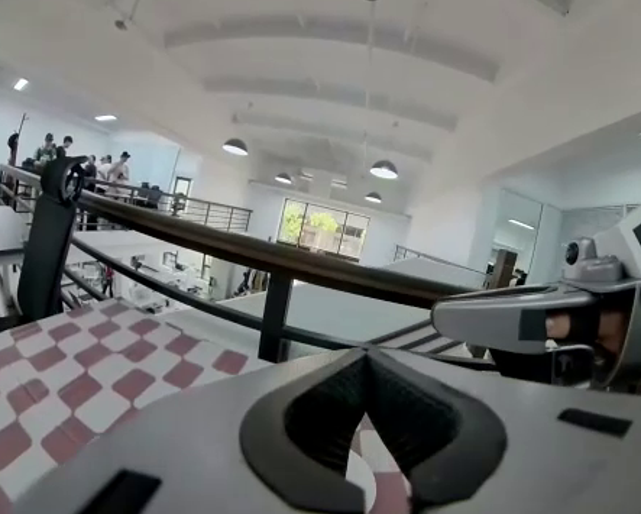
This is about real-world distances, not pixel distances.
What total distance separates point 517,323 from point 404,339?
7.343 ft

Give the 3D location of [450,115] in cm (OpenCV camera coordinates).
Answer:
(238.2, -272.9, 318.0)

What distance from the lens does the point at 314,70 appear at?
10.413ft

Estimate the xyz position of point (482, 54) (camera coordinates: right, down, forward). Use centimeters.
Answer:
(200.0, -270.4, 167.7)

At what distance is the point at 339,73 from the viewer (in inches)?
122.49

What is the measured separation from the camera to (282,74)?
11.457 feet

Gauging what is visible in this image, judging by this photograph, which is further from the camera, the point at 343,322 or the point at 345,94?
the point at 345,94

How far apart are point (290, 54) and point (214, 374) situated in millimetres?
4356

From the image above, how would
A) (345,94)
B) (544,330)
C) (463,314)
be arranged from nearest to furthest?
(544,330), (463,314), (345,94)

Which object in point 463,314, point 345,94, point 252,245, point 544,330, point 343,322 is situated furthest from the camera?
point 345,94

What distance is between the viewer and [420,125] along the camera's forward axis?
12.133 ft

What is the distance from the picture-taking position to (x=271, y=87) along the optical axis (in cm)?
385.0

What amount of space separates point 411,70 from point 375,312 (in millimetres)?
3498

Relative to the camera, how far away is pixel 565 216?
2.238m

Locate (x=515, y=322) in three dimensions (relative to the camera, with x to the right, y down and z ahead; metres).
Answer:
(0.104, 0.038, 0.087)

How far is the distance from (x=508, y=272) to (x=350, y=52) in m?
3.694

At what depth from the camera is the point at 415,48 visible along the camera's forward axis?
2.041 m

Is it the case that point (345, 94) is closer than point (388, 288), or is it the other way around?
point (388, 288)

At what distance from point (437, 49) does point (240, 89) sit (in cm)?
392.2

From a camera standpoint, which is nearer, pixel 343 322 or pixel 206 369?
pixel 206 369

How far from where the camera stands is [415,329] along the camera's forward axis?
203.9 centimetres

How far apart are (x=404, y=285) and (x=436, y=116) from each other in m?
4.494

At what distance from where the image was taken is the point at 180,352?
1.598 feet
